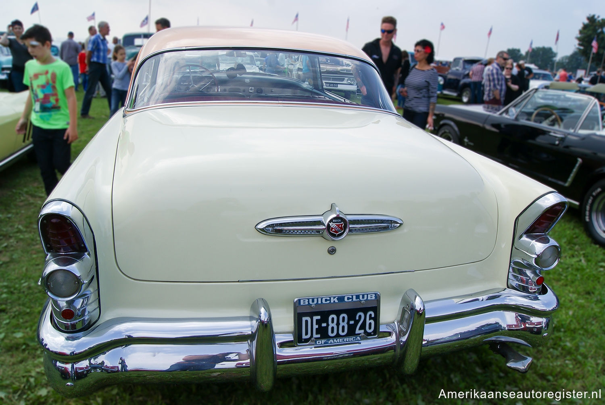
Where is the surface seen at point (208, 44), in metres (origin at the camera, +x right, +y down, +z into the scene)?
(-0.62, -1.05, 2.87)

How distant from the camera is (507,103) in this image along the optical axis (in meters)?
8.38

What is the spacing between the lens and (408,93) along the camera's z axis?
18.8ft

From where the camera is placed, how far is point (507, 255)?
6.80 ft

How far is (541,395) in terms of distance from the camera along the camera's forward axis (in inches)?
92.4

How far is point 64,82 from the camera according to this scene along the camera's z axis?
12.9 feet

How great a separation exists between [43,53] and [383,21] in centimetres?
420

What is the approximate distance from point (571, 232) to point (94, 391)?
15.3ft

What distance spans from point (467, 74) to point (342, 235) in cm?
1898

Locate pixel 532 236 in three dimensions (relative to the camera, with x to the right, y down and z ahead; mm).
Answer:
(1092, 164, 2057)

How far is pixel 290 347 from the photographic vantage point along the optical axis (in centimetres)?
174

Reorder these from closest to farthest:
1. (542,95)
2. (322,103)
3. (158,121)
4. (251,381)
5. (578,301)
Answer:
1. (251,381)
2. (158,121)
3. (322,103)
4. (578,301)
5. (542,95)

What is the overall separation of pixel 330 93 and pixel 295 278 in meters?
1.61

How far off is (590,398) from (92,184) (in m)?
2.72

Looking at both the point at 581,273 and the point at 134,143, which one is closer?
the point at 134,143

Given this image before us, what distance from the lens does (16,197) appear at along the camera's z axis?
4961mm

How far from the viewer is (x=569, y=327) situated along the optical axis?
116 inches

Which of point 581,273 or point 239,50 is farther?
point 581,273

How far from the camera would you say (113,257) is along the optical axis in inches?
65.9

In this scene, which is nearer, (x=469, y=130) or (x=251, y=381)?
(x=251, y=381)

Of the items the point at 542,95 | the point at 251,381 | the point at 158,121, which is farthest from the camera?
the point at 542,95

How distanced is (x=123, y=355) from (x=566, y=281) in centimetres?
352

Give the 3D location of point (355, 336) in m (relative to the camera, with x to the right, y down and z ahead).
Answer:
(0.23, 0.56, 1.83)
